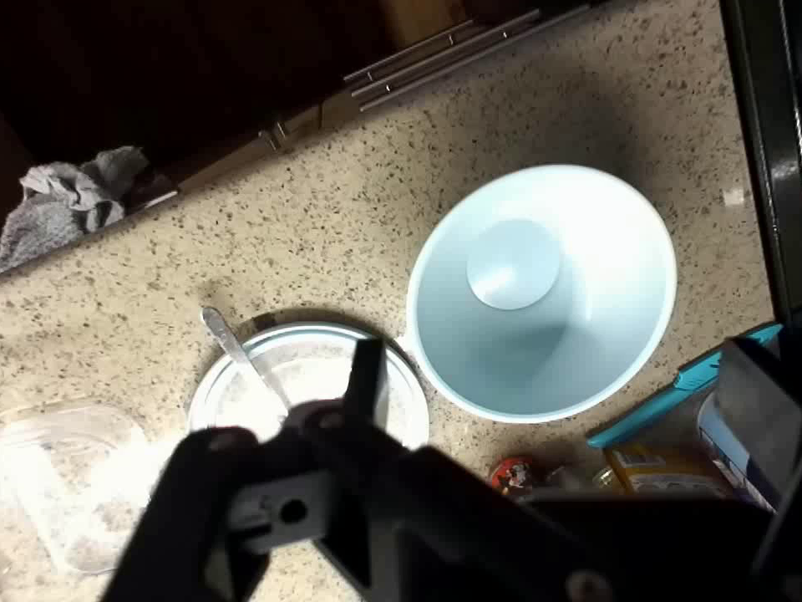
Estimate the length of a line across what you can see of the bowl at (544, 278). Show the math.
True span ≈ 18.3 cm
Opposite edges: (408, 293), (674, 293)
Span in pixels = 674 - 408 = 266 px
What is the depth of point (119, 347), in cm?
45.0
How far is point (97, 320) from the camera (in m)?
0.439
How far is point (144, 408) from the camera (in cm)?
47.2
